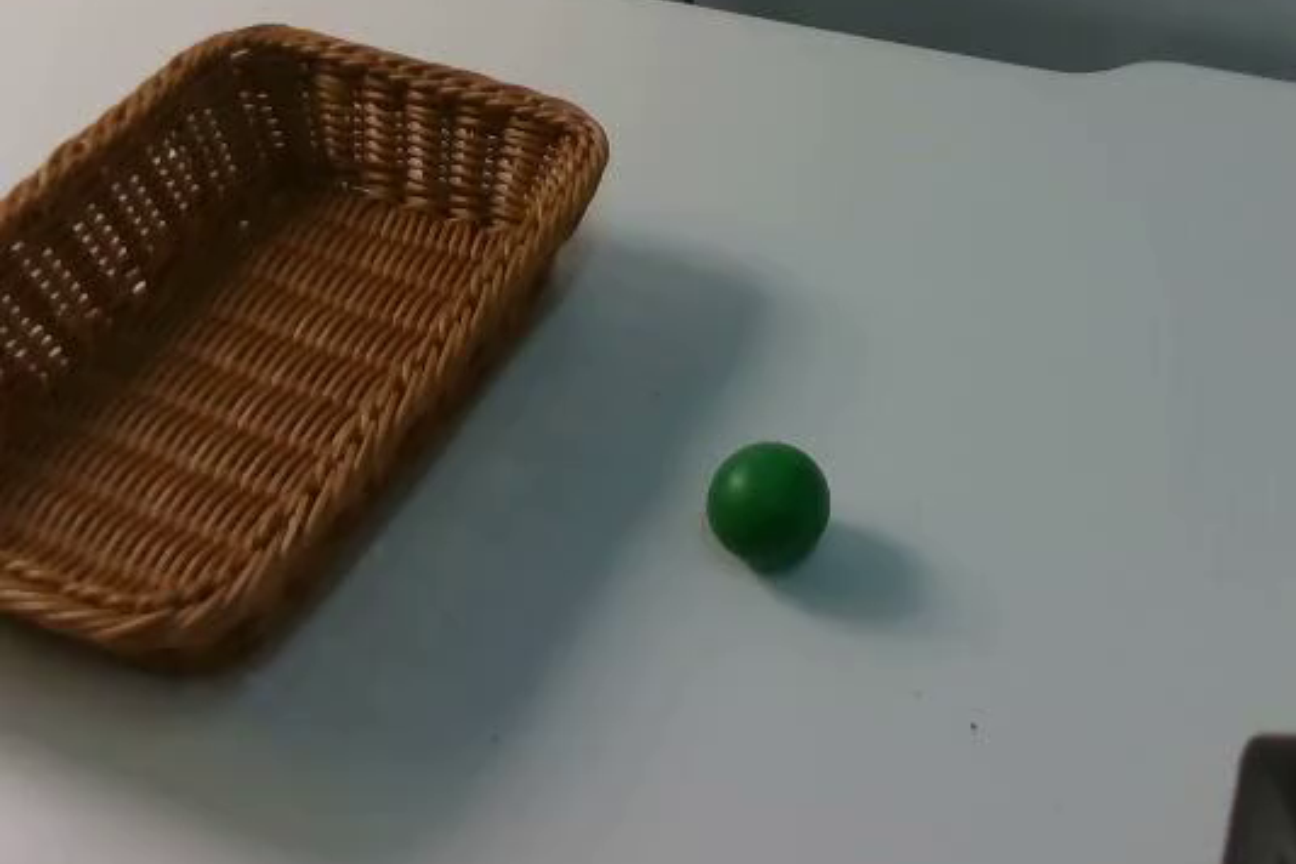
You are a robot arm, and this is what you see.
3 in: is the green ball wider than that? (Y/N)
Answer:
N.
How much distance separates the camera from the basket?
Answer:
24.9 in.
How much is the distance from the green ball at x=768, y=498 to the basket at x=268, y=273?
Answer:
10.2 in.
What's the depth of the green ball in this frame?
Answer:
20.3 in.
